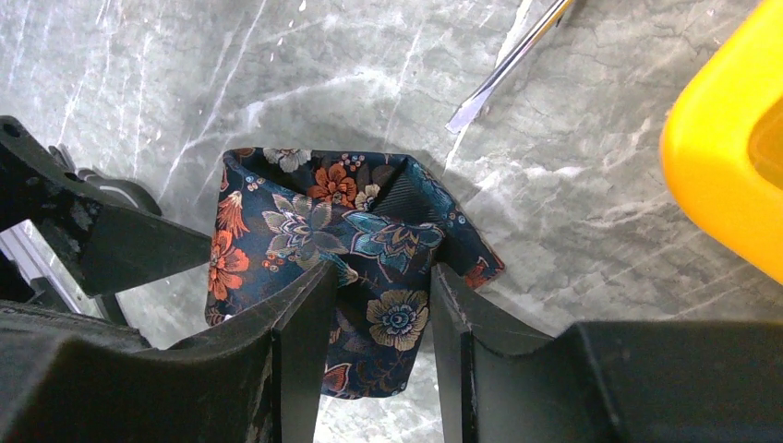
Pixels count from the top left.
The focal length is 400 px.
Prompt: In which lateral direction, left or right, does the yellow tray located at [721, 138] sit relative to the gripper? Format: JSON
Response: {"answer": "right"}

